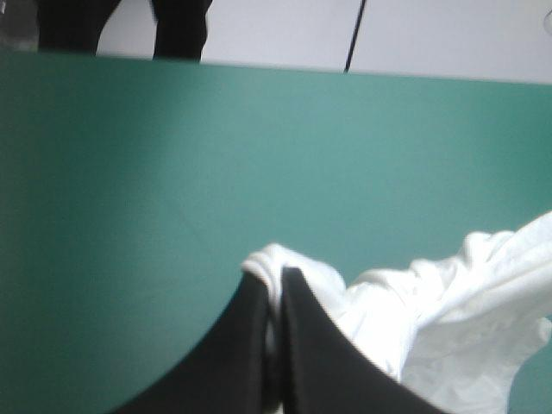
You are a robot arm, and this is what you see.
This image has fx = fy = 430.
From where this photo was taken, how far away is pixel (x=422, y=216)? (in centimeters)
About 59.9 centimeters.
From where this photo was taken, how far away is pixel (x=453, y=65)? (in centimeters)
About 188.3 centimeters.
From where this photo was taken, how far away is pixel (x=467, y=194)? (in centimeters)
About 64.1 centimeters.
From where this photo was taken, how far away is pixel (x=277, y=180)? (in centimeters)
About 56.4 centimeters.
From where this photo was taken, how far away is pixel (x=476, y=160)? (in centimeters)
About 68.3 centimeters.
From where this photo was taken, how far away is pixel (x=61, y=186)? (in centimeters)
About 48.4 centimeters.
